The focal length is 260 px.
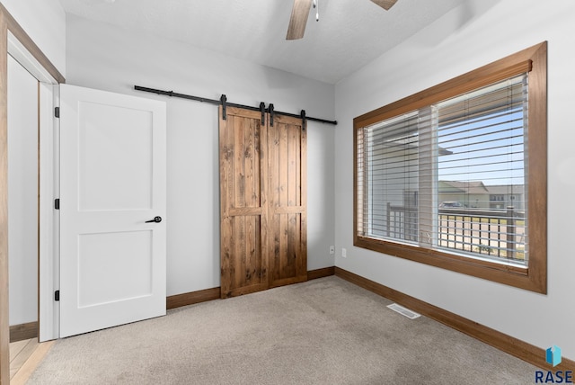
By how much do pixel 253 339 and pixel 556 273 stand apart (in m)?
2.19

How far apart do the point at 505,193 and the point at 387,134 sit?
138 cm

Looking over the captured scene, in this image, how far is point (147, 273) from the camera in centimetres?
249

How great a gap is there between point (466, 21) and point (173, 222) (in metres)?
3.27

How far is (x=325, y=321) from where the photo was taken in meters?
2.43

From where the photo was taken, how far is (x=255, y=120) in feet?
10.6

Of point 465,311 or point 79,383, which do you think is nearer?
point 79,383

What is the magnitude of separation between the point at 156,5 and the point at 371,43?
82.7 inches

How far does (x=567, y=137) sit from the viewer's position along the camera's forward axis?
1.68m

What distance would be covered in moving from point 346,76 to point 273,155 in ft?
4.87

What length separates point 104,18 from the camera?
2418 millimetres

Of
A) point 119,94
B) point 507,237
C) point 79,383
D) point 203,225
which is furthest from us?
point 203,225

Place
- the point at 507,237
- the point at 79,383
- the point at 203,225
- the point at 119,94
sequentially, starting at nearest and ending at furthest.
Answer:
1. the point at 79,383
2. the point at 507,237
3. the point at 119,94
4. the point at 203,225

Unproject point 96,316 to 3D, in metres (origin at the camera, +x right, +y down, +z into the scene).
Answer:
(-1.66, 1.07, 2.28)

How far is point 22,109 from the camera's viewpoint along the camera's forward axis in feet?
7.13

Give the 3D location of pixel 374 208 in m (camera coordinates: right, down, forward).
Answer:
(1.09, 0.20, 3.31)

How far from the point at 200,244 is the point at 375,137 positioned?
8.01 ft

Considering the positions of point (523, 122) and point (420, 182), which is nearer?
point (523, 122)

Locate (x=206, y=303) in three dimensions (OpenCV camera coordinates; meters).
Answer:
(-0.88, 1.20, 2.85)

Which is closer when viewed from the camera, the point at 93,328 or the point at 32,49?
the point at 32,49

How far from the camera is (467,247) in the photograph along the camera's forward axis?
2297mm

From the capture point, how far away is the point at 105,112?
2326mm

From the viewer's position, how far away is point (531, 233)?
1.85m
